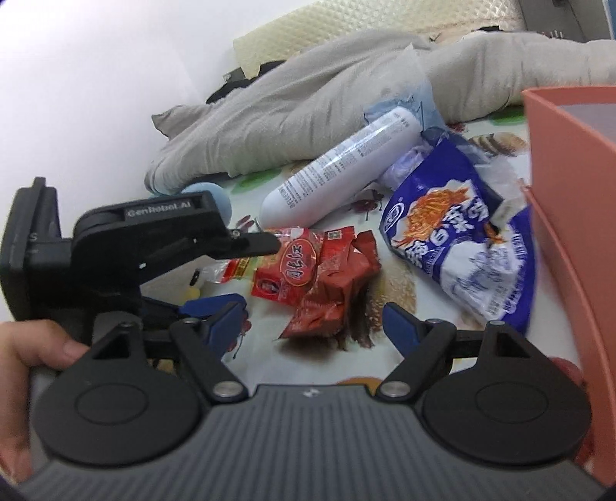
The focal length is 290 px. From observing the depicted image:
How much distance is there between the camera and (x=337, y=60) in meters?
0.538

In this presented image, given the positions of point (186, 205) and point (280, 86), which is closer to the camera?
point (186, 205)

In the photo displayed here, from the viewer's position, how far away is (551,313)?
13.8 centimetres

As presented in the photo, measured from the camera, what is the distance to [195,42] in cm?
159.4

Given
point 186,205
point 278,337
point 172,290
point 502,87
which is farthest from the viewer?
point 502,87

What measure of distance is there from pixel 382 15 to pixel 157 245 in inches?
67.38

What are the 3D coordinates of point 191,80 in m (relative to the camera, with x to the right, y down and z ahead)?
(-0.911, -1.186, 1.782)

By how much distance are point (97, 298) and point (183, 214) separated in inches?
2.94

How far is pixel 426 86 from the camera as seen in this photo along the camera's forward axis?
0.335 m

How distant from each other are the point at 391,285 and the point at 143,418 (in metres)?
0.204

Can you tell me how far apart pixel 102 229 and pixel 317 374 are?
0.527ft

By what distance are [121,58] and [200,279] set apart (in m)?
1.779

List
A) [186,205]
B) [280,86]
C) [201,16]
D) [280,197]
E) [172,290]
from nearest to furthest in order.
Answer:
[186,205]
[172,290]
[280,197]
[280,86]
[201,16]

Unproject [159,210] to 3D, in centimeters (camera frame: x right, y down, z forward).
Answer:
(-7.9, -1.4, 13.2)

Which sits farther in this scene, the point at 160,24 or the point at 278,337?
the point at 160,24

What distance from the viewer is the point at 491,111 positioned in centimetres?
39.7

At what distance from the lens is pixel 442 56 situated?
15.11 inches

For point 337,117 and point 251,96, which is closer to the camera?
point 337,117

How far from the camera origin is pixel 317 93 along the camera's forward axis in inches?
19.78

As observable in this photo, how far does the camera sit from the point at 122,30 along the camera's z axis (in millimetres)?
1153

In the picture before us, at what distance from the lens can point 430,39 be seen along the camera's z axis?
47.72 inches

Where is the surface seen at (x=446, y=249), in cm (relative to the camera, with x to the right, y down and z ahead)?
(9.4, 0.8, 18.5)

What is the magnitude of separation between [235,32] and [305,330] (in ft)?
6.687
